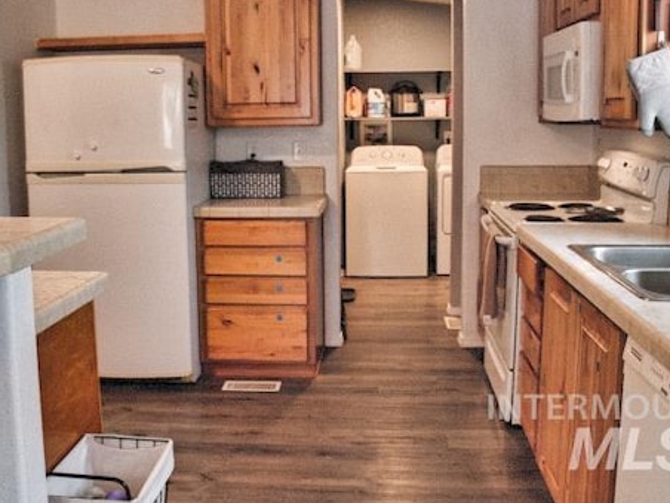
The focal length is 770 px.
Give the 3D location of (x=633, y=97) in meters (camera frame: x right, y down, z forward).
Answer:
(1.04, -0.54, 2.72)

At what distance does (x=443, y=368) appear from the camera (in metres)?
4.03

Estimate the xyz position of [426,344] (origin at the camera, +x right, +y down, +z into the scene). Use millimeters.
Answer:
(518, 531, 4442)

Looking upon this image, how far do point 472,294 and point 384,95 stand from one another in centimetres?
287

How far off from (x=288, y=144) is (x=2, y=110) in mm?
1468

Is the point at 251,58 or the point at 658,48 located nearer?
the point at 658,48

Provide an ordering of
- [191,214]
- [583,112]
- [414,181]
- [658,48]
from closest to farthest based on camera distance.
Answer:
[658,48], [583,112], [191,214], [414,181]

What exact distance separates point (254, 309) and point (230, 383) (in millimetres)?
384

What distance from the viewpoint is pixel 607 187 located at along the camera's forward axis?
378cm

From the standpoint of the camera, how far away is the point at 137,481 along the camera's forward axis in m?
1.87

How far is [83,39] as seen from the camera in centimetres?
400

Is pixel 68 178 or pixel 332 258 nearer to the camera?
pixel 68 178

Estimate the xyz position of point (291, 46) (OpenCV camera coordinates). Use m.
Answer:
(-0.22, -1.03, 3.86)

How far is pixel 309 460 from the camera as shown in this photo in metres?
3.00

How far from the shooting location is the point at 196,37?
3.96 metres

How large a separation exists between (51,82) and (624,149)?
2701 mm

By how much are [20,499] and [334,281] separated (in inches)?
117

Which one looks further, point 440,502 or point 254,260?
point 254,260

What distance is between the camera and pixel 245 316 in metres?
3.85

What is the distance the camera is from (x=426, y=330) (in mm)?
4730

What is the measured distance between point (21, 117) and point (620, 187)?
2.90m

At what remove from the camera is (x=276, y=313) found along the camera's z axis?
3838mm

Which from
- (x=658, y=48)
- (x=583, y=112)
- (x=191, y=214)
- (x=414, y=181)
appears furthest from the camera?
(x=414, y=181)
